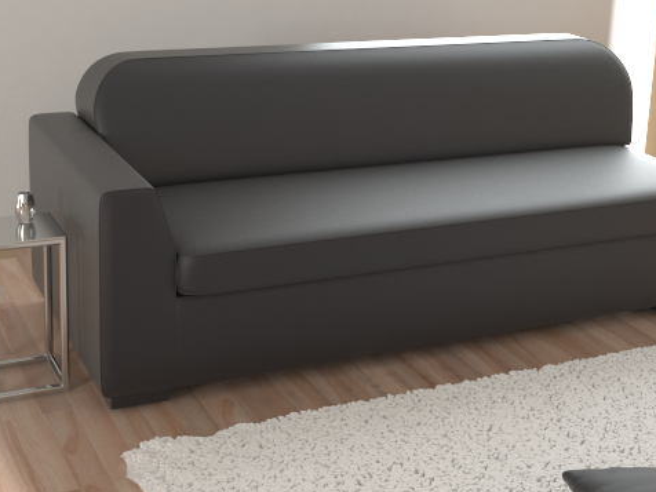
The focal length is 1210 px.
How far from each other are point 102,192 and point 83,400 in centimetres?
66

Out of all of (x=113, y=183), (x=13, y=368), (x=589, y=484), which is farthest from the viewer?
(x=13, y=368)

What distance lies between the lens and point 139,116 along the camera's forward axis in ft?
12.6

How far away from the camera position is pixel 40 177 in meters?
3.85

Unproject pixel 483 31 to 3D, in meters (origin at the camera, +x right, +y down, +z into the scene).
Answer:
(0.70, -0.97, 5.42)

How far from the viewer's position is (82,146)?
3.60 m

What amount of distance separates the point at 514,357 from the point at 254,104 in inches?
46.3

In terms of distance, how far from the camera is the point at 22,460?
3182mm

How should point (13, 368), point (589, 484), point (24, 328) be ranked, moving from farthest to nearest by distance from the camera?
1. point (24, 328)
2. point (13, 368)
3. point (589, 484)

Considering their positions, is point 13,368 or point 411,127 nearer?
point 13,368

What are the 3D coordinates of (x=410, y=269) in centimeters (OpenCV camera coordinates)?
(25, 7, 369)

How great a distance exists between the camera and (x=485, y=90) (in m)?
4.35

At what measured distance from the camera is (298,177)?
13.1 ft

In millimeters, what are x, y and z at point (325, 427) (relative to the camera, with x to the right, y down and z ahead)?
(-4, 485, 3324)

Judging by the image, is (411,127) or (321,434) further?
(411,127)

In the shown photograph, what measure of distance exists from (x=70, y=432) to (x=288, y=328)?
0.67 m

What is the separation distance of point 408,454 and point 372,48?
162cm

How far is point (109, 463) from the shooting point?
3.18 meters

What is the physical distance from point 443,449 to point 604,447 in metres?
0.44

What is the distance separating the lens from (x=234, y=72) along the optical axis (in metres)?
3.99

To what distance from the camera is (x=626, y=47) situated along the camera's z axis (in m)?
5.79

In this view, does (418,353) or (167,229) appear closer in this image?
(167,229)

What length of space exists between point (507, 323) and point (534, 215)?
14.5 inches
